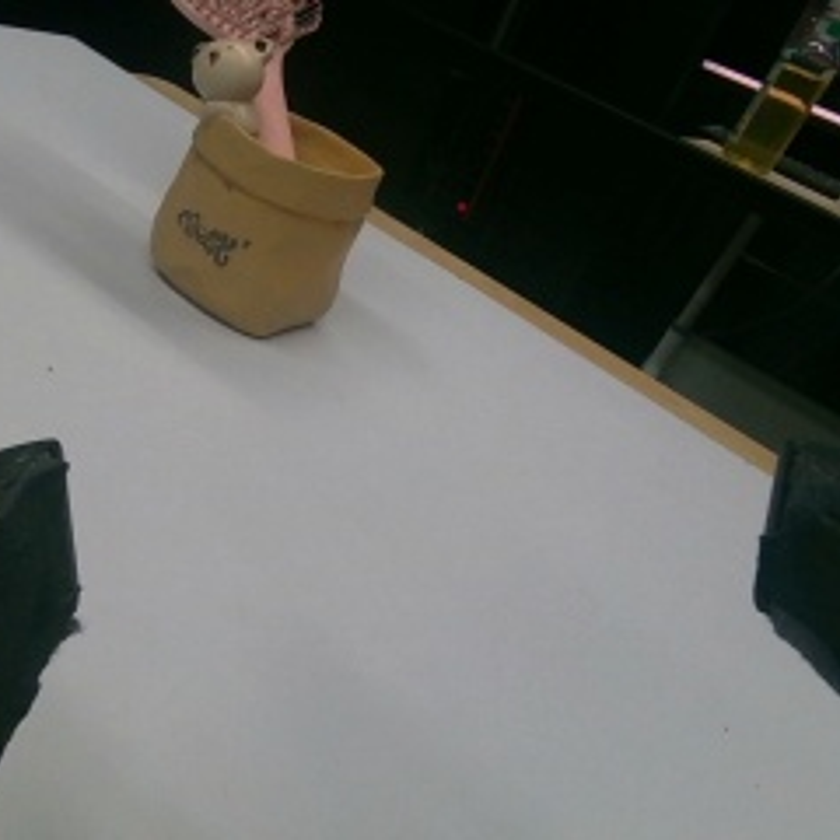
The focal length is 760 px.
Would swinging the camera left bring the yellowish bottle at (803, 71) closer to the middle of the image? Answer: no
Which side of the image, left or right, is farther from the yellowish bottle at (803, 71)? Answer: left
